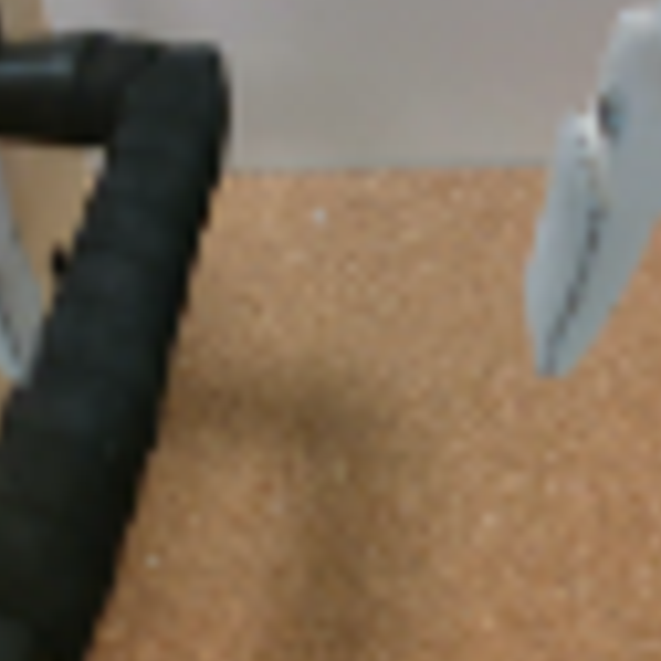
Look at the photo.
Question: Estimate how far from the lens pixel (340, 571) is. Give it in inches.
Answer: around 14.8 inches

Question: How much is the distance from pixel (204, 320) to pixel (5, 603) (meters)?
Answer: around 0.285 meters

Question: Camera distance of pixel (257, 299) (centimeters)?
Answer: around 47.9 centimeters

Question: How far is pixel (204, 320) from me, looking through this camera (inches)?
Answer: around 18.5 inches

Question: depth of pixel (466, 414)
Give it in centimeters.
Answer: around 42.5 centimeters

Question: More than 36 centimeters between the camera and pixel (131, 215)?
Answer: nope

